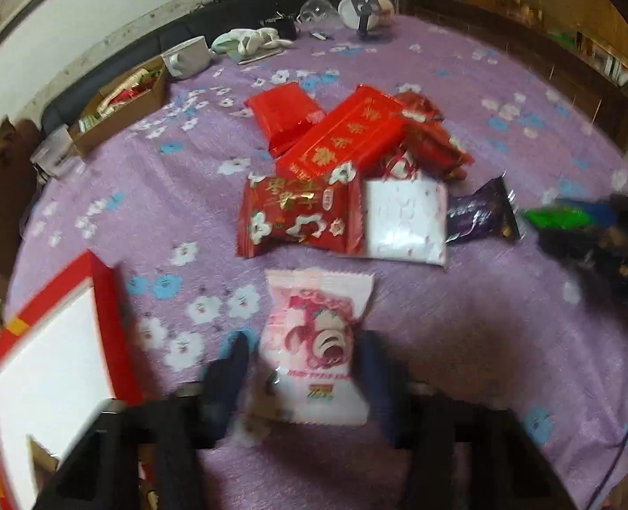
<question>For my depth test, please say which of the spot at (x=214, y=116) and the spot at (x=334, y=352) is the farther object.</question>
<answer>Comparing the spot at (x=334, y=352) and the spot at (x=214, y=116), the more distant object is the spot at (x=214, y=116).</answer>
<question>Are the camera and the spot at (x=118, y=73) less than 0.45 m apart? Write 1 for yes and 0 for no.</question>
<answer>0</answer>
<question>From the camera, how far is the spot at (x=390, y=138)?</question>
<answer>The range from the camera to the spot at (x=390, y=138) is 0.154 m.</answer>
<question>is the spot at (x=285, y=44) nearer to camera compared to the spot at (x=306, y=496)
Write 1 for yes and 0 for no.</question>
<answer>0</answer>
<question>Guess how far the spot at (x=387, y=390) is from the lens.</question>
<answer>The picture puts the spot at (x=387, y=390) at a depth of 0.078 m.</answer>
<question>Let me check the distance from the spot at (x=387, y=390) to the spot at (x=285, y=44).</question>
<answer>Measured point to point, the spot at (x=387, y=390) and the spot at (x=285, y=44) are 0.498 m apart.</answer>
